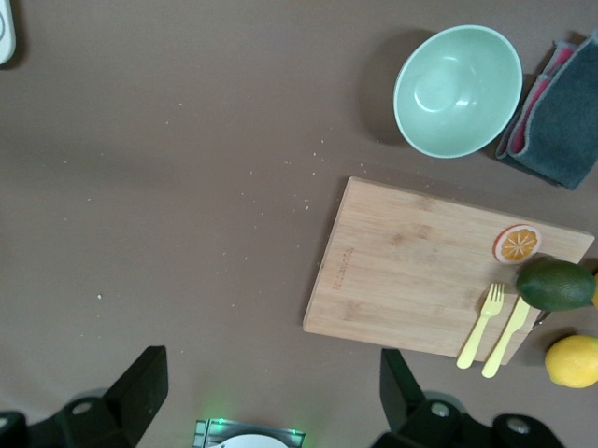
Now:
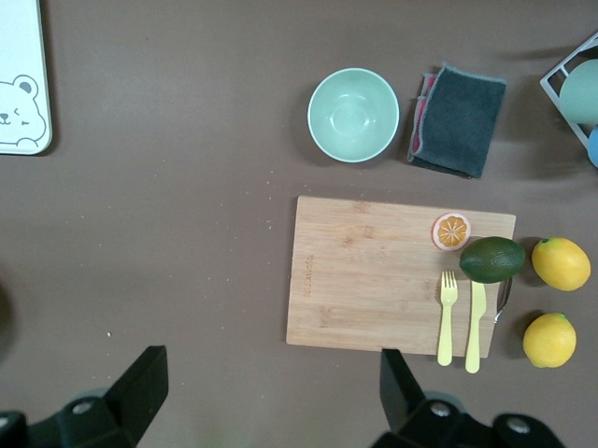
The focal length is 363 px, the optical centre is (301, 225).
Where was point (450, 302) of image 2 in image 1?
[490, 315]
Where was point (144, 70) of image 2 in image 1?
out of view
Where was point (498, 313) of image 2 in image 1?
[533, 327]
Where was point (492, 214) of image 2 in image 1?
[570, 231]
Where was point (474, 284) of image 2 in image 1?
[521, 300]
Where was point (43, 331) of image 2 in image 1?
[19, 284]
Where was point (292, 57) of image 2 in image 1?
out of view
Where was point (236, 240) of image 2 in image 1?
[263, 216]
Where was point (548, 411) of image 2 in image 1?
[542, 409]
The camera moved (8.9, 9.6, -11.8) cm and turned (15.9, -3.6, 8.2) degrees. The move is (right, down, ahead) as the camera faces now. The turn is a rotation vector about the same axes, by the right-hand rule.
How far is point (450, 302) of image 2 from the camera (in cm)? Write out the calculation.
In image 1: (490, 315)
Lens distortion: small
With the camera's turn undone = (490, 315) rotated by (-15.9, 3.6, -8.2) degrees = (564, 403)
Shift in x = 564 - 450 = 114 px
Pixels from centre = 564 - 301 = 263 px
Depth = (focal length * move right - pixels from centre * move ahead) / shift = (363 * 8.9 - 263 * (-11.8)) / 114 = (3230.7 - (-3103.4)) / 114 = 6334.1 / 114 = 55.6 cm
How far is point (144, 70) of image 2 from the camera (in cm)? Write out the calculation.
In image 1: out of view, so can't triangulate
Depth by eye: about 51.6 cm
